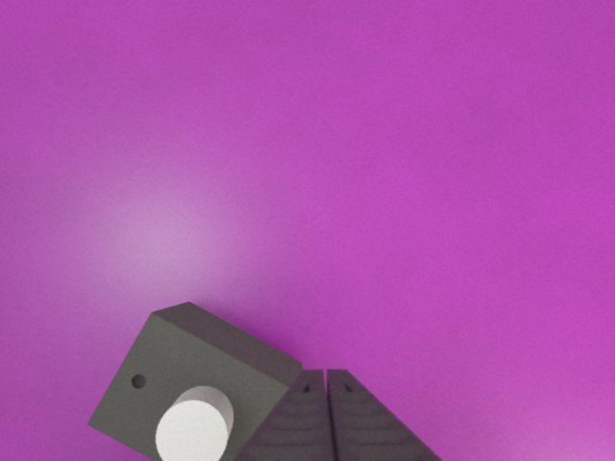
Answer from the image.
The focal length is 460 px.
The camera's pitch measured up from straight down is 6°.
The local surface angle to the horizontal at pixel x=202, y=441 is 0°.
